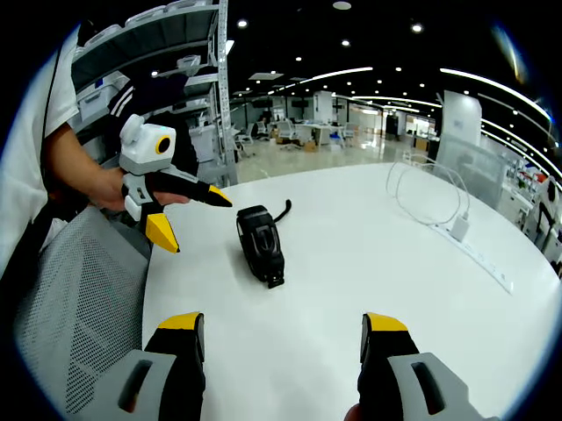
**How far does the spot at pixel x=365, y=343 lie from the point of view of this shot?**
2.8 inches

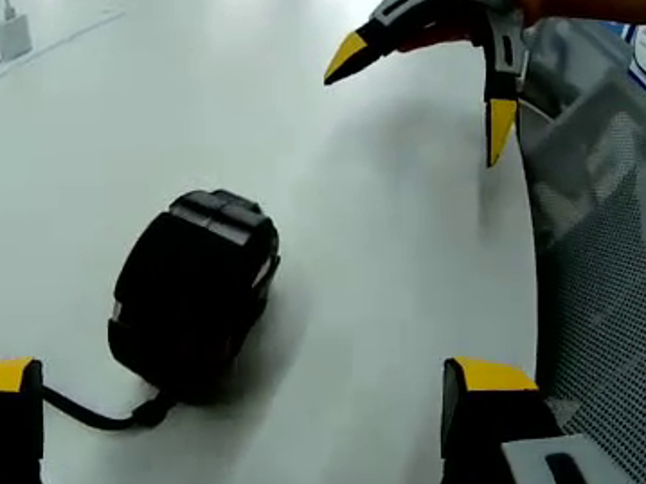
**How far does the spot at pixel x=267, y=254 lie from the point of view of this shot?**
5.8 inches

